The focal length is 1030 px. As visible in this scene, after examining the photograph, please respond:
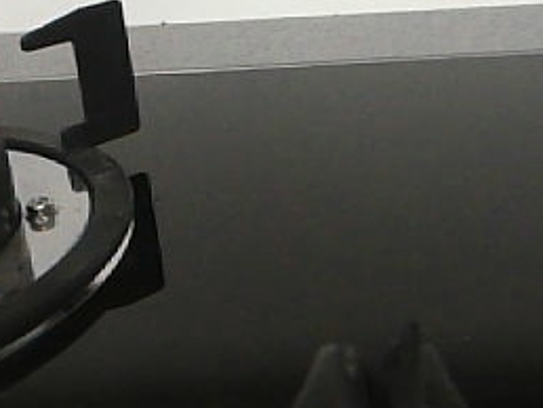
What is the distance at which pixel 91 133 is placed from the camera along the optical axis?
1.251 feet

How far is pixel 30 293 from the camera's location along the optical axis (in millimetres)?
302

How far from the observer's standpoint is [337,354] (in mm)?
109

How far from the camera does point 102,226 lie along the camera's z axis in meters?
0.335

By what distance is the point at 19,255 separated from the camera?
324 mm

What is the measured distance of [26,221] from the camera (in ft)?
1.124

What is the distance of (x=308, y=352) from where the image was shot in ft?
0.900

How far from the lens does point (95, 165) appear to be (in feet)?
1.216
